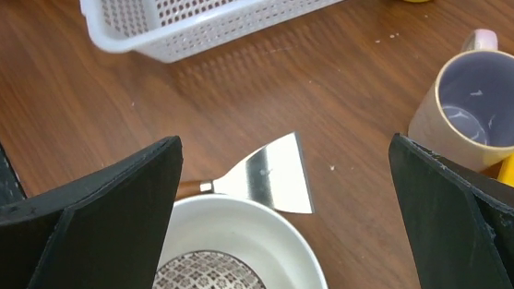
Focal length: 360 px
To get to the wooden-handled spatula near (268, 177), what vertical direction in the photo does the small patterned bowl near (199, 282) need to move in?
up
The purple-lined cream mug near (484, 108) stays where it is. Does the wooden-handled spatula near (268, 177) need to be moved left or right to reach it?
right
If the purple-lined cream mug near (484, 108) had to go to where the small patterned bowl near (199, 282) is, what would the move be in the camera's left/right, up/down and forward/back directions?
26cm to the left, 14cm down and 6cm back
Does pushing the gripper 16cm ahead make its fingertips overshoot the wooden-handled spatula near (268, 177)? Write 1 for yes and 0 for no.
1
